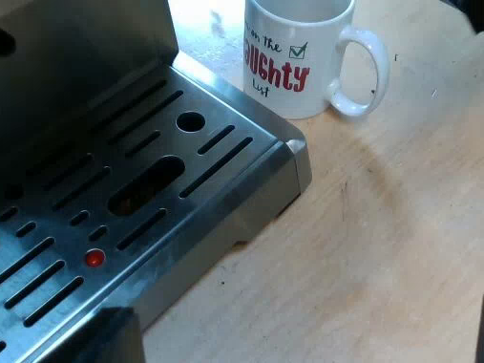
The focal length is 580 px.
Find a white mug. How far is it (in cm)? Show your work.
Location: (299, 10)
Opposite edges: (243, 43), (383, 43)
Size in pixels = 383 - 243 = 140 px
True size ≈ 10.5 cm
Depth = focal length × true size / size in pixels = 580 × 10.5 / 140 = 43.5 cm
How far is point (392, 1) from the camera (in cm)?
58.8
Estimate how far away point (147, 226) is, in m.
0.337
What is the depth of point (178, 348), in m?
0.355
